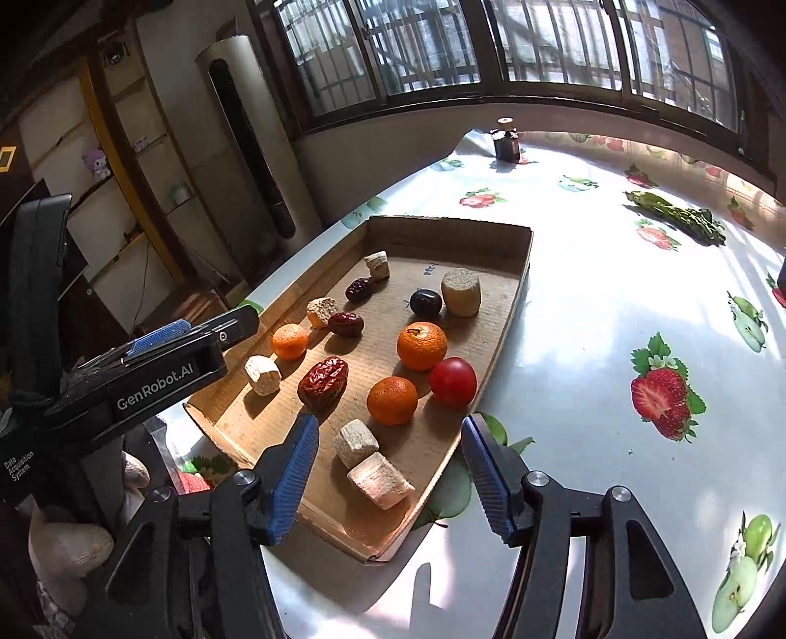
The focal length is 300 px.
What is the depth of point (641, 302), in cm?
20.3
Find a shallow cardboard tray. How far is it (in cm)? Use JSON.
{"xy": [244, 422], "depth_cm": 22.7}
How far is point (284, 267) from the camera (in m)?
0.35
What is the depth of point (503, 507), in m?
0.07
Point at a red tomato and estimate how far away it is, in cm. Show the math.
Pixel: (451, 380)
Endpoints: (433, 393), (474, 372)
Size in the image = √((474 - 433)² + (393 - 372)²) = 46 px
Actual size ≈ 2.9 cm
Depth = focal length · actual size / size in the image = 300 · 2.9 / 46 = 18.9 cm
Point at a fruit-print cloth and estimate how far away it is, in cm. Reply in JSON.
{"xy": [612, 291], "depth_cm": 22.2}
